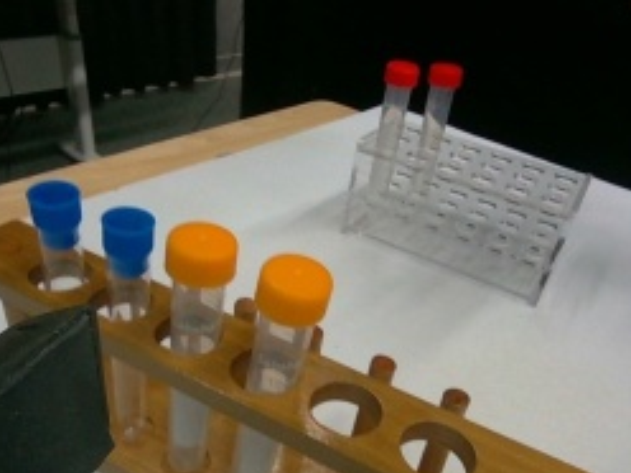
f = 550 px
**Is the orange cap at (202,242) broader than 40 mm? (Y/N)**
N.

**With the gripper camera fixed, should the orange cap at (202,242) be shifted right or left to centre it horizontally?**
right

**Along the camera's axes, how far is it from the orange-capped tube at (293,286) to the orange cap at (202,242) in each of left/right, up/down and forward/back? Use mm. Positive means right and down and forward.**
(-27, -13, +10)

